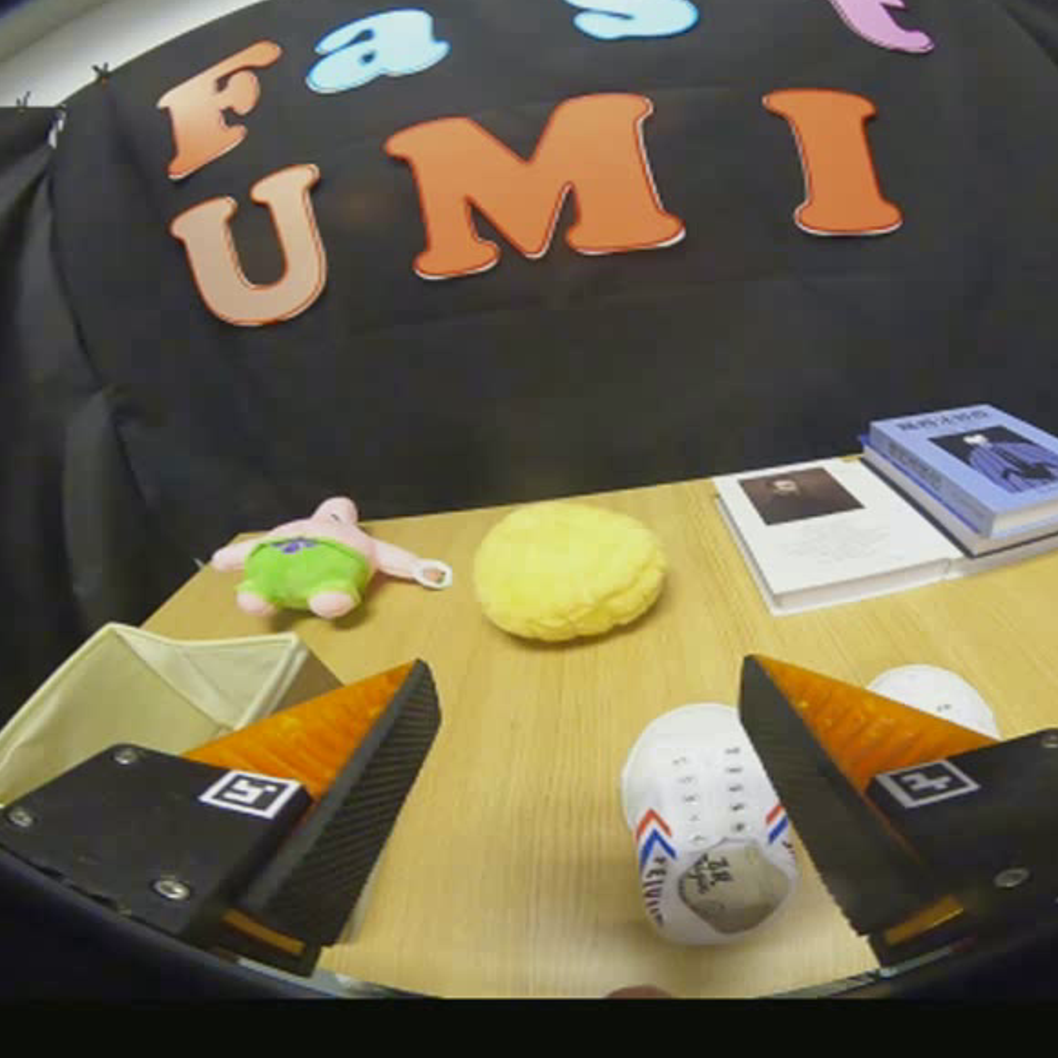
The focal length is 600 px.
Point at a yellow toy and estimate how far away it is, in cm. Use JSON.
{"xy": [564, 562], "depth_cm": 43.8}
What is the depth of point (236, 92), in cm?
58.7
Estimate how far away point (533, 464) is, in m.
0.86
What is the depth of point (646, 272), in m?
0.73
